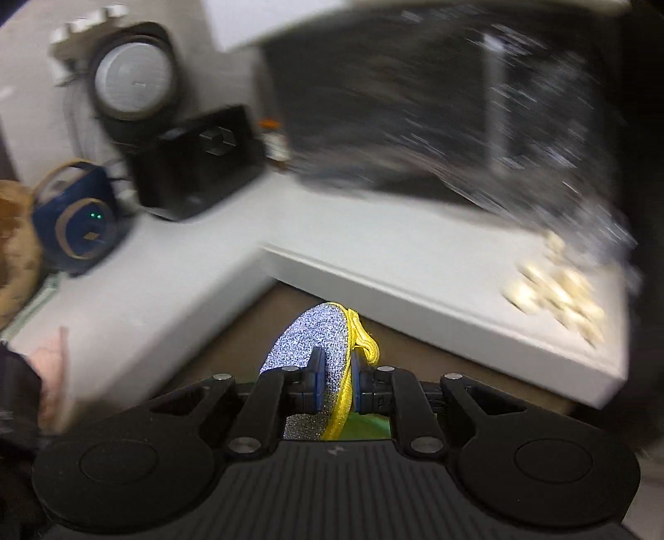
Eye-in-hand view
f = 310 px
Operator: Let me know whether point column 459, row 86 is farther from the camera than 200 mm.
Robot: Yes
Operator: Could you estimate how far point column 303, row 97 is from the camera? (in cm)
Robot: 39.6
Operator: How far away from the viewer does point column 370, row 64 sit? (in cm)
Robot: 29.7
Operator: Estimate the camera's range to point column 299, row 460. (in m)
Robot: 0.053
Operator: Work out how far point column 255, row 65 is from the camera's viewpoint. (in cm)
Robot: 56.3
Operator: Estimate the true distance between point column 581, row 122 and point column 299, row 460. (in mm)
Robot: 357
